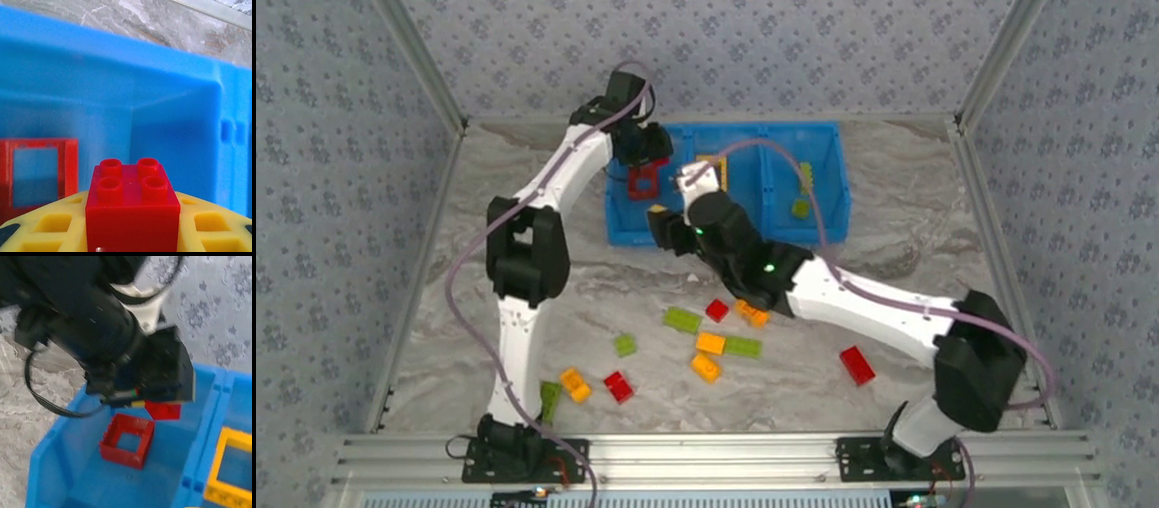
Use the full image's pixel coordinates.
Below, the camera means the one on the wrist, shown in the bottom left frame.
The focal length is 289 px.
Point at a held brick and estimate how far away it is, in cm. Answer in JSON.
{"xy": [165, 411], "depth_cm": 30.5}
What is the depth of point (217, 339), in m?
0.485
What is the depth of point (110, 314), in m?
0.197
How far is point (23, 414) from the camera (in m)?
0.489
